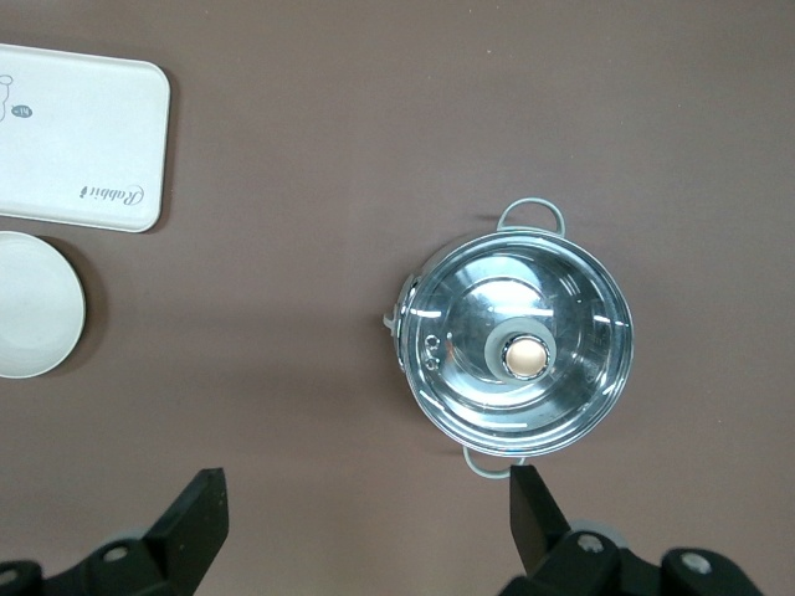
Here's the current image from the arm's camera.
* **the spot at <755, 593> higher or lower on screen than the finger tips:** lower
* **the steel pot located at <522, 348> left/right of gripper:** right
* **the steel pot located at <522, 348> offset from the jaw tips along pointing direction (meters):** 0.282
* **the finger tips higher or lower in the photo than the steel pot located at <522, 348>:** lower
